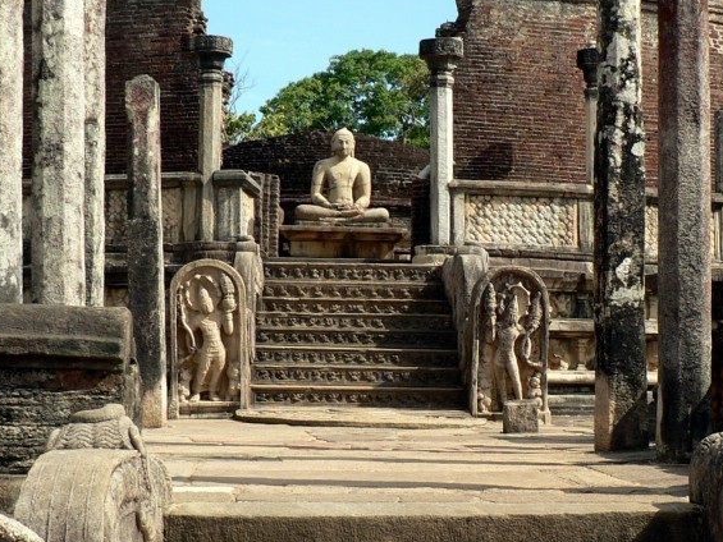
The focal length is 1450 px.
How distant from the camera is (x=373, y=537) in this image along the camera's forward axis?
5.12m

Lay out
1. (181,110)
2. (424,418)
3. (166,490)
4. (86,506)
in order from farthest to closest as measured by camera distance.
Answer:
(181,110) > (424,418) > (166,490) > (86,506)

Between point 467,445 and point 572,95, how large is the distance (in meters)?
16.8

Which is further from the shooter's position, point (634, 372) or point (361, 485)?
point (634, 372)

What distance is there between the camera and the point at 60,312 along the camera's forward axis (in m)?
5.18

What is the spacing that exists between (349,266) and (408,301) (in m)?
1.24

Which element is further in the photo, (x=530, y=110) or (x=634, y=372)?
(x=530, y=110)

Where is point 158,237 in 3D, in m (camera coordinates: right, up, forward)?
(-1.62, 0.27, 11.60)

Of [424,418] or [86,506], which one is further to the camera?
[424,418]

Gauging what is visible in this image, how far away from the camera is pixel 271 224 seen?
18957 mm

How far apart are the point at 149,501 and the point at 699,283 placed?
15.3ft

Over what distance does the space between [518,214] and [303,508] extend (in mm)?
12692

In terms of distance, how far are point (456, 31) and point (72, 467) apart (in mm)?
21373

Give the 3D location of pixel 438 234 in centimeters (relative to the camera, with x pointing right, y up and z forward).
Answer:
(93, 44, 1758)

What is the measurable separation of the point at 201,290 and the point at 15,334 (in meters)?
7.41

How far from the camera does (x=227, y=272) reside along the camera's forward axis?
12.6 meters

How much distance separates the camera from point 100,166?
11060 mm

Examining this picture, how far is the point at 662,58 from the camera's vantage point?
29.1 feet

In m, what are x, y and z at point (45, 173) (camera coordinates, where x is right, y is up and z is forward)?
(-1.92, 0.60, 8.87)

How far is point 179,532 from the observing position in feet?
16.9

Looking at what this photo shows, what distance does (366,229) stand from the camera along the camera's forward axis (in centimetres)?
1857

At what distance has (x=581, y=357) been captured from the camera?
1561 centimetres

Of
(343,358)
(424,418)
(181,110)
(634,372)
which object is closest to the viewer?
(634,372)
